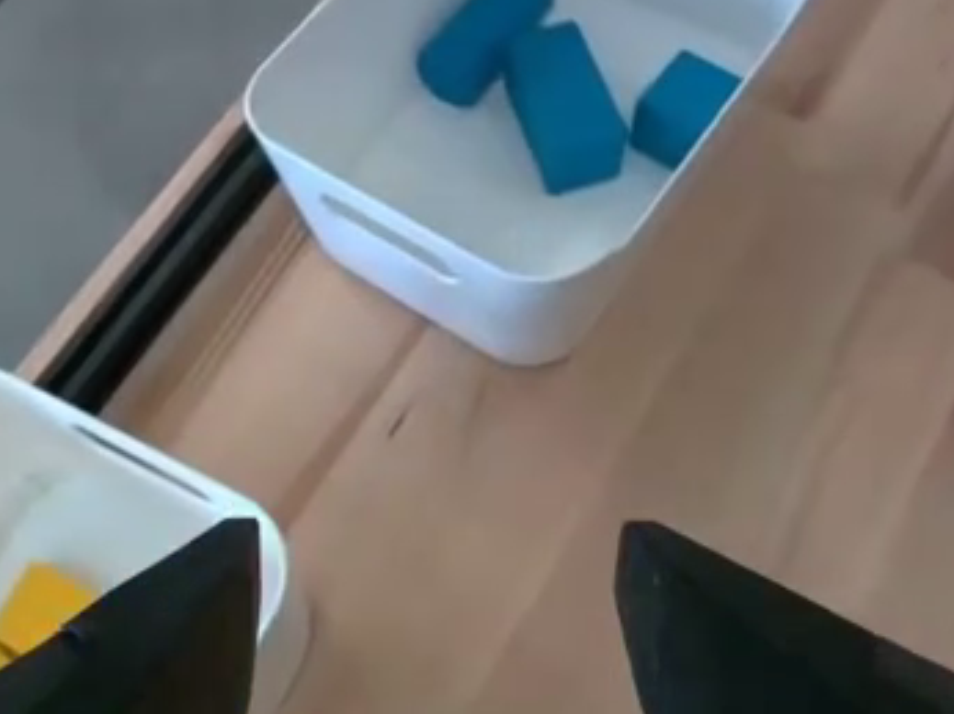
- Facing the camera, which way do I nudge the blue block at [461, 59] so it gets nearer the blue cube at [682, 100], my left or right?
- left
- Which way should the gripper drift, left or right, to bump into the blue cube at [682, 100]?
- right
- To move the view from the yellow block at [51, 596] over to the blue block at [461, 59], should the camera pan right or left?
- right
